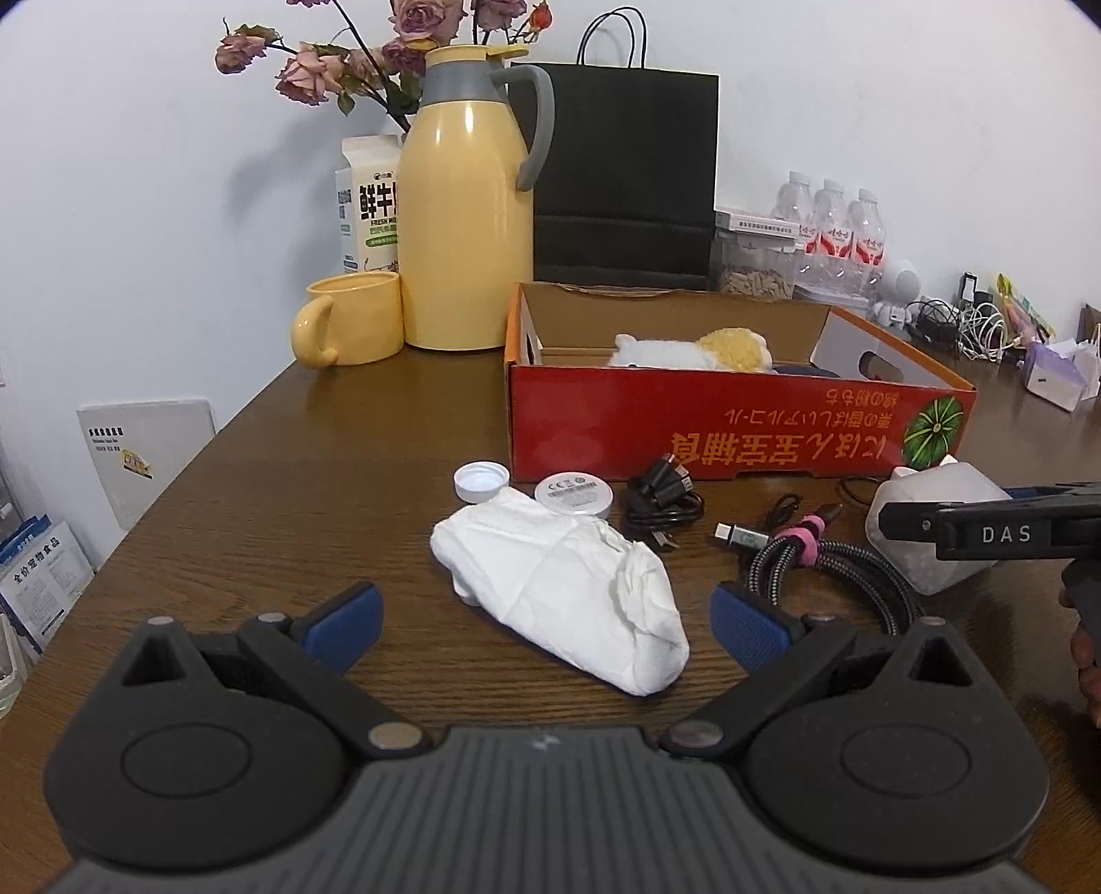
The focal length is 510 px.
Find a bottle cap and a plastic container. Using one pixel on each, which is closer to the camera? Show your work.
Bottle cap: pixel (568, 492), depth ≈ 26.5 cm
Plastic container: pixel (755, 249), depth ≈ 55.1 cm
Depths: 26.5 < 55.1
Answer: bottle cap
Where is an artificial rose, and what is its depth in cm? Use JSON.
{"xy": [311, 75], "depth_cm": 36.5}
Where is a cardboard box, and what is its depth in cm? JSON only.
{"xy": [896, 408], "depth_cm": 26.8}
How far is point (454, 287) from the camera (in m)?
0.457
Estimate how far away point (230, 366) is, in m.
0.760
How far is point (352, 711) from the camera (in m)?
0.064
